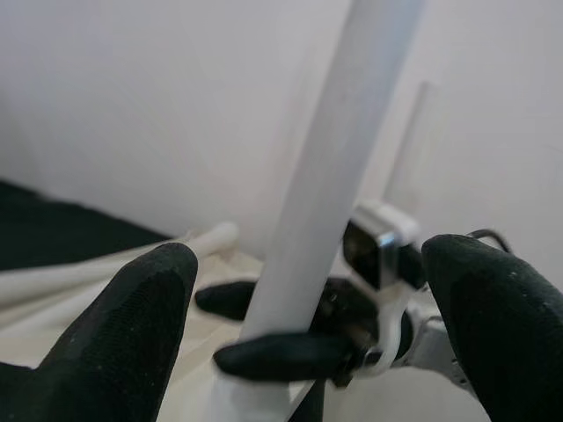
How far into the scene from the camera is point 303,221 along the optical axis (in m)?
0.174

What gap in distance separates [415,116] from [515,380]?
0.666 metres

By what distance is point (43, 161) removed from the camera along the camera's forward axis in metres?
0.860

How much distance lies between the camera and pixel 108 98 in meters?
0.823

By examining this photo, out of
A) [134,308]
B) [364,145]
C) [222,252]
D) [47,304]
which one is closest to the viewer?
[134,308]

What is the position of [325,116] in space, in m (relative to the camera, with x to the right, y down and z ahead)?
(0.018, -0.042, 0.163)

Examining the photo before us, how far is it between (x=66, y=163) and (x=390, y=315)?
87.5 centimetres

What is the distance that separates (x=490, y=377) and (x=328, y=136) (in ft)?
0.375

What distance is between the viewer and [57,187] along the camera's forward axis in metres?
0.866

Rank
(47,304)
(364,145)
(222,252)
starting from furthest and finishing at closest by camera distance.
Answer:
(222,252), (47,304), (364,145)

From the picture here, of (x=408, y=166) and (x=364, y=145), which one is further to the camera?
(x=408, y=166)

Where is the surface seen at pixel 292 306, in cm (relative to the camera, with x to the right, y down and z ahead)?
(0.4, 5.0, 18.6)

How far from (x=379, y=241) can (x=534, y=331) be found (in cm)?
14.2

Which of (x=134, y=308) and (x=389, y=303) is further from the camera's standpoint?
(x=389, y=303)

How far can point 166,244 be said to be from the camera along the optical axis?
0.096m

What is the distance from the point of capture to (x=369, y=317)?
0.232m

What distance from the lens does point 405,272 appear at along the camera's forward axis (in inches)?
8.31

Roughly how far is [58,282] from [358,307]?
0.383 metres

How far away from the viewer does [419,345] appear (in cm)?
27.5

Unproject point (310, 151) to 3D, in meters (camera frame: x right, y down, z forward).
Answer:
(0.012, -0.027, 0.169)

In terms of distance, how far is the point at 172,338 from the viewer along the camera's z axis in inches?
3.04

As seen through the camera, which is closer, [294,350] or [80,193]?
[294,350]
